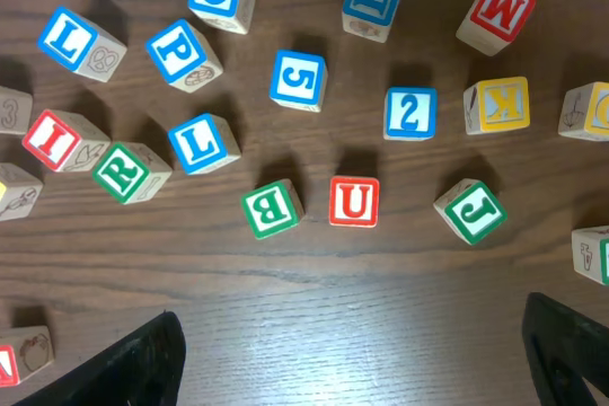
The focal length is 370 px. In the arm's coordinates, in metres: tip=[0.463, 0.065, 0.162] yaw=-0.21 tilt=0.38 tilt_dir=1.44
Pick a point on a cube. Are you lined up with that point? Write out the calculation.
Cube: at (78, 44)
Going straight down, the gripper lands at: (350, 238)
Offset right in the image ≈ -0.170 m
Offset up in the image ≈ 0.125 m
Image right, in the arm's axes = (cos(yaw), sin(yaw)) = (cos(-0.21), sin(-0.21)) = (0.978, -0.208)
Image up, in the arm's axes = (-sin(yaw), cos(yaw)) = (0.208, 0.978)
Move = offset right × image right + offset up × image up = -0.170 × (0.978, -0.208) + 0.125 × (0.208, 0.978) = (-0.140, 0.158) m
Goal = tip + move = (0.463, 0.065) + (-0.140, 0.158) = (0.323, 0.223) m
Length of the move = √((-0.140)² + 0.158²) = 0.211 m
Lined up (within 0.02 m)? 0.211 ≥ 0.02, so no
